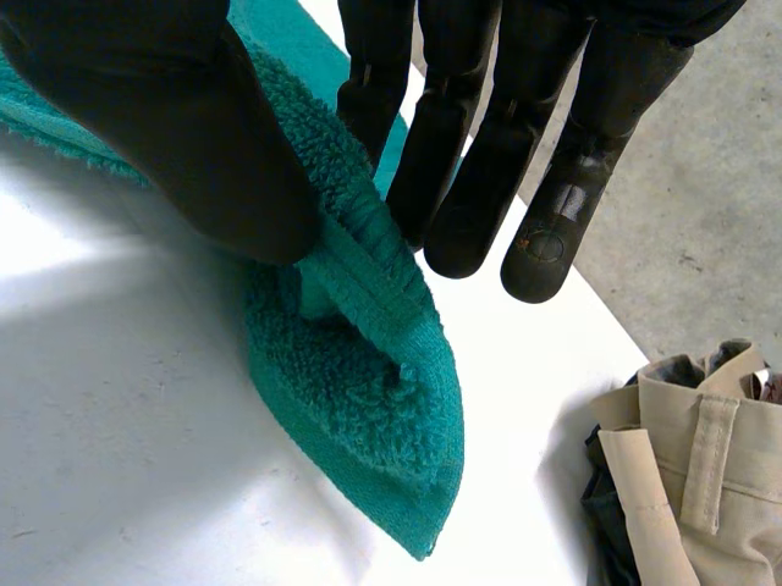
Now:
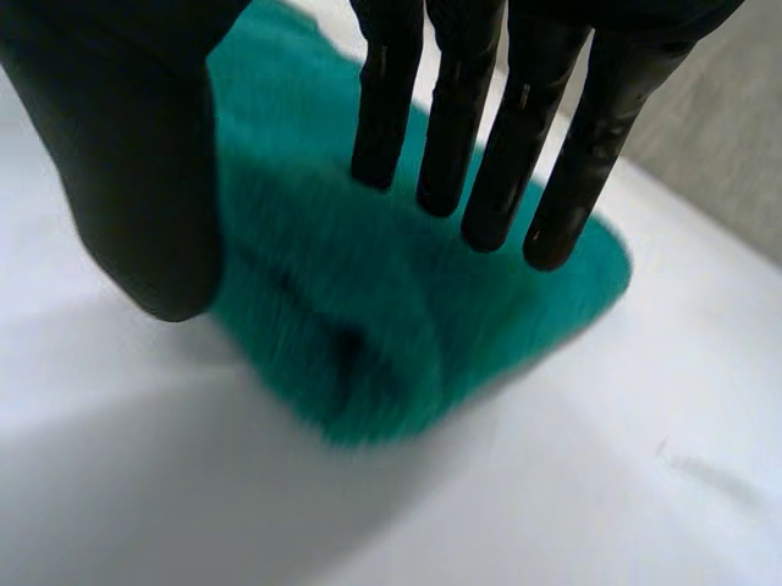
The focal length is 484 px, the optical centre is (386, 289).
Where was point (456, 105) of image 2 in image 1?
moved
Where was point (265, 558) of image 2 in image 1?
out of view
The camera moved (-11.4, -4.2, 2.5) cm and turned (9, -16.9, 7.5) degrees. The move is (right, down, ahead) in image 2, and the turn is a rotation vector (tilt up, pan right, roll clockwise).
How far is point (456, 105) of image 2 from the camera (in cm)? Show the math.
Match in image 1: it moved, so can't triangulate
Depth: about 13.7 cm
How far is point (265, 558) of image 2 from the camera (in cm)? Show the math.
Match in image 1: out of view, so can't triangulate
Depth: about 9.9 cm
